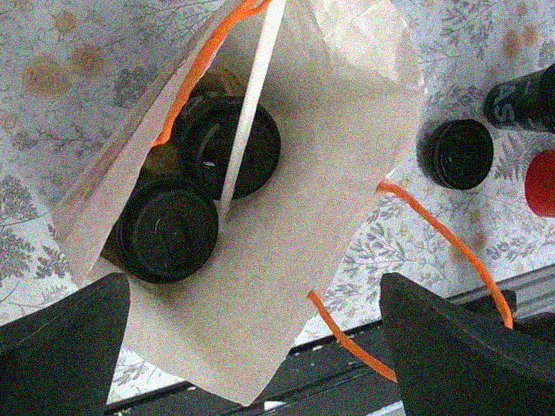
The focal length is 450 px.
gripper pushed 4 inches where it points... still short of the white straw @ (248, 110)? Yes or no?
yes
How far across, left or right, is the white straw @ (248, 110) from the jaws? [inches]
0.3 inches left, approximately.
